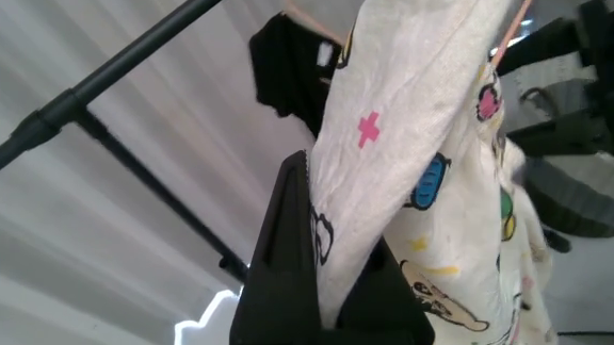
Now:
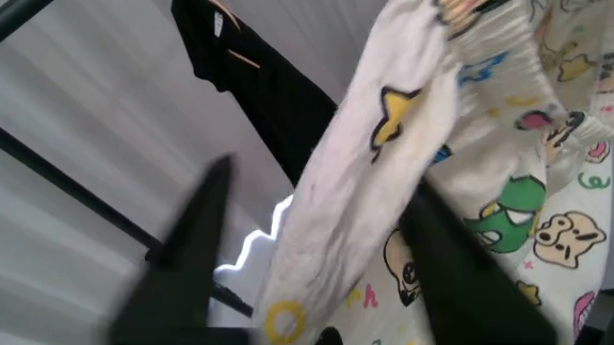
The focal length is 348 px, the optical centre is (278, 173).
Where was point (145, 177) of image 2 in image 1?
[200, 178]
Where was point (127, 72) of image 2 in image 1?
[196, 79]
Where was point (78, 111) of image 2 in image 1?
[148, 113]
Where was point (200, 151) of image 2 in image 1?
[253, 158]
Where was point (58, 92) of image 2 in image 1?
[133, 94]
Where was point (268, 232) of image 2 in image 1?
hidden
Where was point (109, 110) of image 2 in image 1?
[176, 113]
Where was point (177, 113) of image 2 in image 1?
[236, 120]
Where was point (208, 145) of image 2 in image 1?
[261, 152]
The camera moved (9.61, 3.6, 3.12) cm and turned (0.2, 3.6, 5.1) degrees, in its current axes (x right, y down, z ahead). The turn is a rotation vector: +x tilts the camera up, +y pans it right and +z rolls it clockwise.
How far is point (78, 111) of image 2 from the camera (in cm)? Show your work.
Same point in image 1: (148, 113)
Lens distortion: small
Corrected for the turn = (148, 113) rotated by (-0.2, -3.6, -5.1) degrees = (118, 126)
Parallax in x = 118 − 78 = 40 px
Pixels from centre = 118 − 278 = -160 px
Depth = (focal length × move right − pixels from centre × move ahead) ÷ parallax = (348 × 9.61 − (-160) × 3.12) ÷ 40 = (3344.28 − (-499.2)) ÷ 40 = 3843.48 ÷ 40 = 96.1 cm
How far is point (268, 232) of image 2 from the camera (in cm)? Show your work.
Same point in image 1: hidden, so can't triangulate
Depth ≈ 149.6 cm
